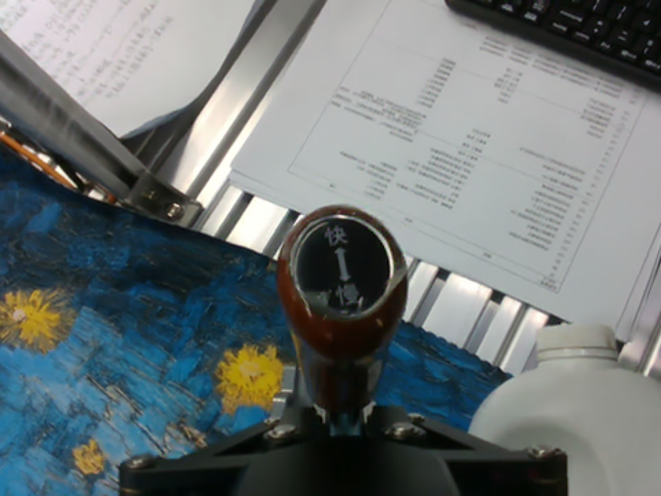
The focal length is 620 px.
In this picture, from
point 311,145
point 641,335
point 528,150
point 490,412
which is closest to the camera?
point 490,412

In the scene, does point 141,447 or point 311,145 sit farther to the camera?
point 311,145

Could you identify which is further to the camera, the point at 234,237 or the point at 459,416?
the point at 234,237

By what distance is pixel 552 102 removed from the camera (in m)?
0.455

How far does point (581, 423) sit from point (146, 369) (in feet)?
0.945

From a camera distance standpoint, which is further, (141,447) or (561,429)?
(141,447)

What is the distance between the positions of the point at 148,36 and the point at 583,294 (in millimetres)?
405

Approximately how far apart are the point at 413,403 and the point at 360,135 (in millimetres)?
201

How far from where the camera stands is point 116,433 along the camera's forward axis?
0.428 meters

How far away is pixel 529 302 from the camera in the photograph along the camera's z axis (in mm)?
412

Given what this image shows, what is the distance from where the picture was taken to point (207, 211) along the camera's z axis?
47.5 centimetres

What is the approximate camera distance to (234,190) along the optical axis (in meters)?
0.477

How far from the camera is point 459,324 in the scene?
417 mm

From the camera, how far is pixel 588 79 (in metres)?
0.456

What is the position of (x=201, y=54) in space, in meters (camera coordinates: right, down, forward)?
(-0.106, -0.160, 0.519)

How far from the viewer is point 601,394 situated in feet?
0.958

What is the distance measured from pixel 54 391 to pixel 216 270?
5.44 inches

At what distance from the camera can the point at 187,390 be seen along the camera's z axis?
429 millimetres

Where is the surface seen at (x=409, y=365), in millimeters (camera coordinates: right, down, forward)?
(53, 78, 412)

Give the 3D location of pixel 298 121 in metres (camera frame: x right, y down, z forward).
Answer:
(-0.025, -0.098, 0.485)

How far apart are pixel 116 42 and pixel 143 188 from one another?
165 mm

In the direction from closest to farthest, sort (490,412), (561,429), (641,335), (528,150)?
(561,429)
(490,412)
(641,335)
(528,150)

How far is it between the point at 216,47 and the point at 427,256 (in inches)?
9.90
